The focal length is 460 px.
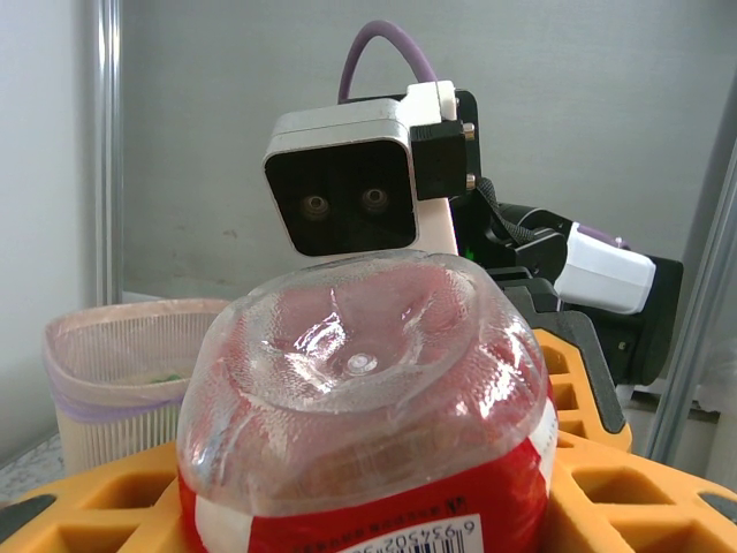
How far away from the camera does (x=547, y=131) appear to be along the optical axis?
0.737 meters

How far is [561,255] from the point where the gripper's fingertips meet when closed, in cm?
21.5

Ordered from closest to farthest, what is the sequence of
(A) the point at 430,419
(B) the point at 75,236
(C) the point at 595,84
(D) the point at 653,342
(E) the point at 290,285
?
(A) the point at 430,419
(E) the point at 290,285
(D) the point at 653,342
(C) the point at 595,84
(B) the point at 75,236

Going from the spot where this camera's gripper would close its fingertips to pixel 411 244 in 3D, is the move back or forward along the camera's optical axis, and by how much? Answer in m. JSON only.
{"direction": "forward", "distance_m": 0.055}

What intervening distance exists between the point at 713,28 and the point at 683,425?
2.026 feet

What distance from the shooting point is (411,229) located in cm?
14.5

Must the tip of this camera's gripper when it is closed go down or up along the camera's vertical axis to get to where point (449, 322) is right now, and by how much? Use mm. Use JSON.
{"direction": "up", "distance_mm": 28}

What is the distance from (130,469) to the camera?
7.2cm

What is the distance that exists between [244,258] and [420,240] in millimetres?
783

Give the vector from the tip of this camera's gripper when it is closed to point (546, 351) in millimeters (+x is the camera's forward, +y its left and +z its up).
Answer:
(38, -51, 13)

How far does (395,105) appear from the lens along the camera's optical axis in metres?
0.130

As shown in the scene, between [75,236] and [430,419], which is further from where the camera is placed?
[75,236]

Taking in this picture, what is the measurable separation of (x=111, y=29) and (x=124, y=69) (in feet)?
0.219

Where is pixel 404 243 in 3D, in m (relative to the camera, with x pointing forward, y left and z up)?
(0.148, -0.013, 0.011)

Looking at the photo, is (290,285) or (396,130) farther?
(396,130)

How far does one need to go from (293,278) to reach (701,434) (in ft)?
3.044

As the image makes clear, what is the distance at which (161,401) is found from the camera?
416 mm

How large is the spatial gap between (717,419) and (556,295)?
0.826 m

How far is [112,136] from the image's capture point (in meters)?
0.832

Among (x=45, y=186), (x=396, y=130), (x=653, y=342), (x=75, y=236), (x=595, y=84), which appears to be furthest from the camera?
(x=75, y=236)

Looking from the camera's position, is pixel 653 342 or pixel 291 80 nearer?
pixel 653 342

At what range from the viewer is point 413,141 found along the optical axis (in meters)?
0.125

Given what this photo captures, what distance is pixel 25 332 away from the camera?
769 mm

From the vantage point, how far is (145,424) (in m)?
0.419

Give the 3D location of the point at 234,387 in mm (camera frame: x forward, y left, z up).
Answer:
(65, 19, -16)

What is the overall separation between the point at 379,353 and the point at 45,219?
0.898 meters

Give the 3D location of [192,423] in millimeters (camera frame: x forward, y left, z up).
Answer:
(65, 24, -21)
